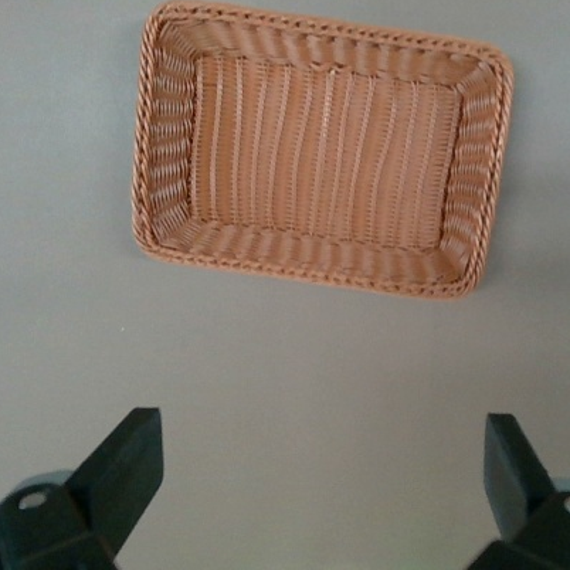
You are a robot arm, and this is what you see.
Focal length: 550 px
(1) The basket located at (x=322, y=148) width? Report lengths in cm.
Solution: roughly 24.4 centimeters
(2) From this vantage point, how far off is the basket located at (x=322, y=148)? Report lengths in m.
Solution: roughly 0.576 meters
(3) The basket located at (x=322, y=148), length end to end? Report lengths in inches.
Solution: roughly 13.7 inches
